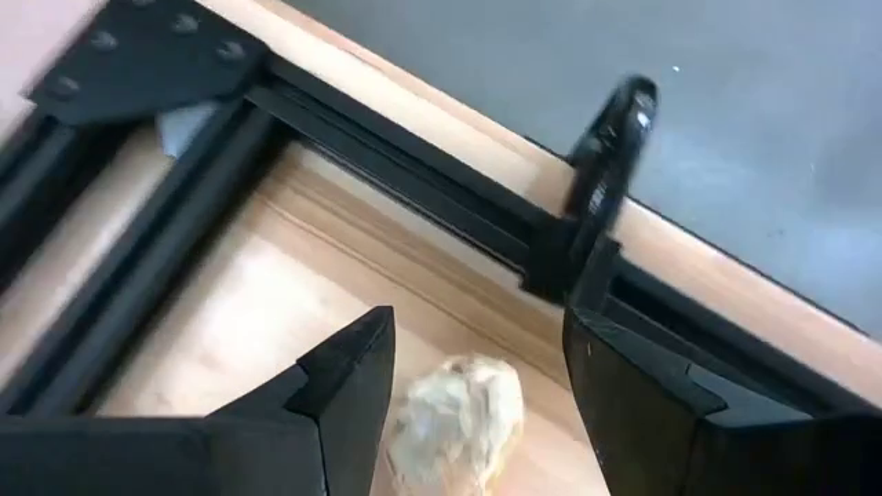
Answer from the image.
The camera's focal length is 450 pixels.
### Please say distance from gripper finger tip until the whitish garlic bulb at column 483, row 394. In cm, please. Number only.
3.8

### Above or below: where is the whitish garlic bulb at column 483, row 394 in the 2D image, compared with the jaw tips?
below

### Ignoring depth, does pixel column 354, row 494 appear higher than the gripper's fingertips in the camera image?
no

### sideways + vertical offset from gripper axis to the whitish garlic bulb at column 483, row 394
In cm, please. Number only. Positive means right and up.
[0.2, -3.3]

